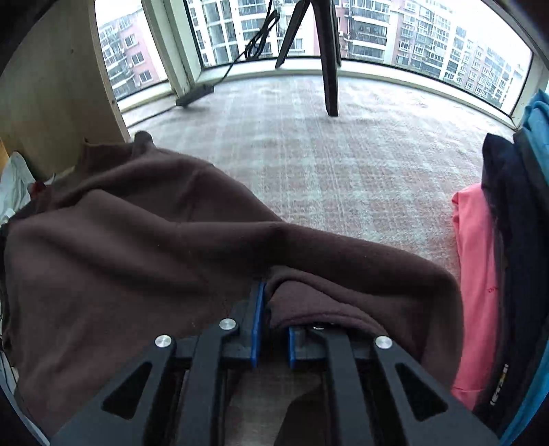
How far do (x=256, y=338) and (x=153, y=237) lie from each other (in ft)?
0.371

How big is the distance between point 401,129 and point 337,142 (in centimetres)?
10.4

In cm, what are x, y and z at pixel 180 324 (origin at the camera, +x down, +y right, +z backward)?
(6.1, -6.1, -11.6)

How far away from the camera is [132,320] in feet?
0.386

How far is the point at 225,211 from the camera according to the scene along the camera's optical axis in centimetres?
15.5

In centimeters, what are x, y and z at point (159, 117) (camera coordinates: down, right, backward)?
(-19.1, -19.9, -28.6)

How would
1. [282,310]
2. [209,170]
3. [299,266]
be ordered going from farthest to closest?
[209,170]
[299,266]
[282,310]

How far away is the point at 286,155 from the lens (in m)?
0.205

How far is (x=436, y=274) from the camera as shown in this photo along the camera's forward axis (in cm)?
10.1

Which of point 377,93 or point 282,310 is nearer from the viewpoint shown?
point 282,310

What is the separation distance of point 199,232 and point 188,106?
277 millimetres

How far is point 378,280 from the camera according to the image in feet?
0.356

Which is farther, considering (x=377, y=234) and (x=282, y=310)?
(x=377, y=234)

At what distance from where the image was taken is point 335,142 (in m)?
0.209

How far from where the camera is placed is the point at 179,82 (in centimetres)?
28.2

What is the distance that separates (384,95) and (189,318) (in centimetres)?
40.3

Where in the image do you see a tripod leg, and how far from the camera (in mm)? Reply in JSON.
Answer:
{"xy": [329, 69], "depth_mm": 200}

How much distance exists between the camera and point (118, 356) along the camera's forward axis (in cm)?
10.2
